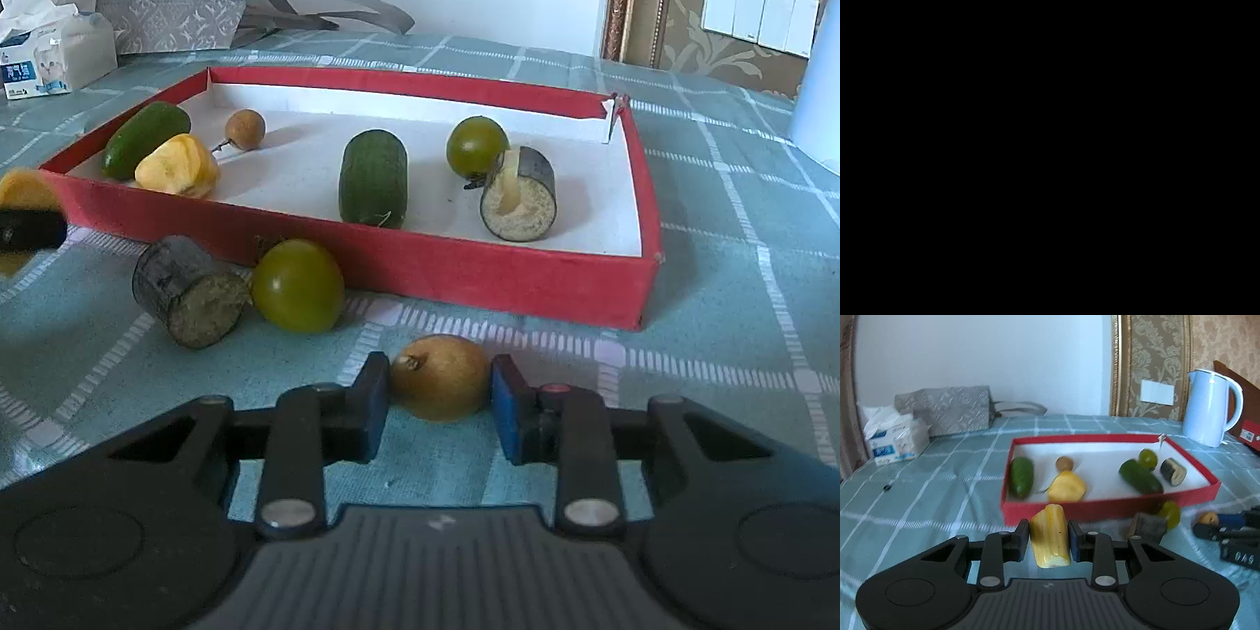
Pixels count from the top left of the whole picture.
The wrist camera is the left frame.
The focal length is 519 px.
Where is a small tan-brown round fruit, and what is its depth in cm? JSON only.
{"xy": [440, 377], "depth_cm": 13.3}
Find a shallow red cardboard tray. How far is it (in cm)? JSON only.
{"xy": [498, 279], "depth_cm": 19.0}
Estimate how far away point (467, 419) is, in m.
0.157
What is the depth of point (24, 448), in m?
0.126
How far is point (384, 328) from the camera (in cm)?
19.6
